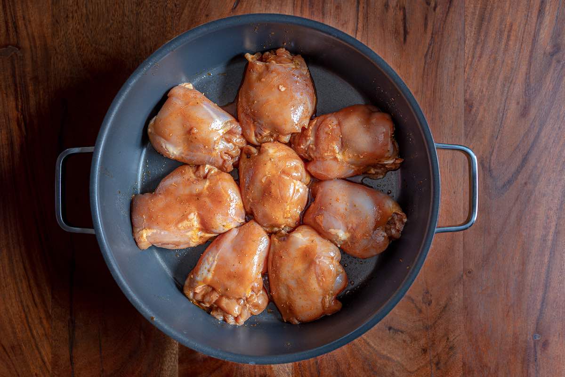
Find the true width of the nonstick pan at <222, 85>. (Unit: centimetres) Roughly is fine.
32 cm
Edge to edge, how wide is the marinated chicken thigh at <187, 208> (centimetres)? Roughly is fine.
7 cm
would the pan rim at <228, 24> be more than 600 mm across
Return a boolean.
false
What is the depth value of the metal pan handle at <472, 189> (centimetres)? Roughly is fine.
42 cm
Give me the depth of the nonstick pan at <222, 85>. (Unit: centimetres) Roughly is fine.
47 cm
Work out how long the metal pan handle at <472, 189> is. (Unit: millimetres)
71 mm
